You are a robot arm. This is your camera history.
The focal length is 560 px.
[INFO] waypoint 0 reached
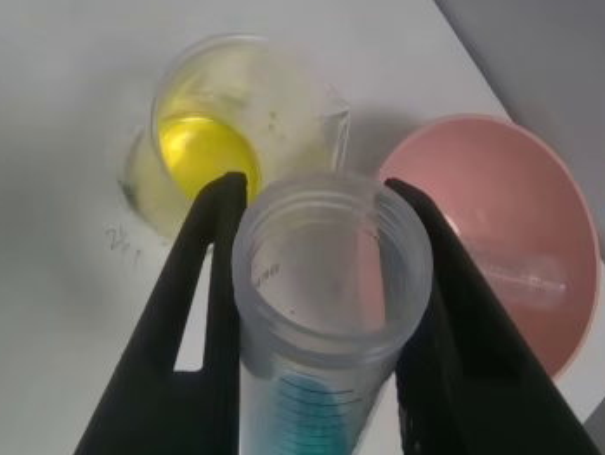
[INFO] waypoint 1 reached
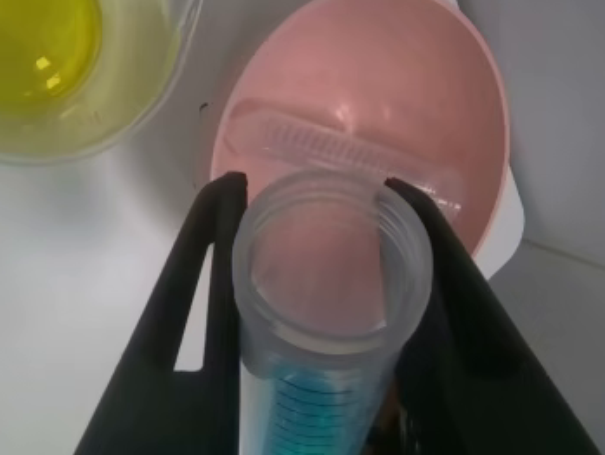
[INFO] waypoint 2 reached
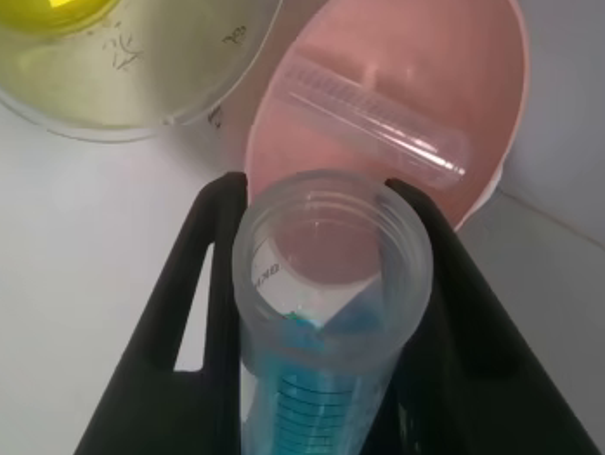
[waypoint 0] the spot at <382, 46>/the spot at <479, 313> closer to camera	The spot at <479, 313>
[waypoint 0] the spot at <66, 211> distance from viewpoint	28.5 centimetres
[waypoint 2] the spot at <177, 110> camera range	25.6 centimetres
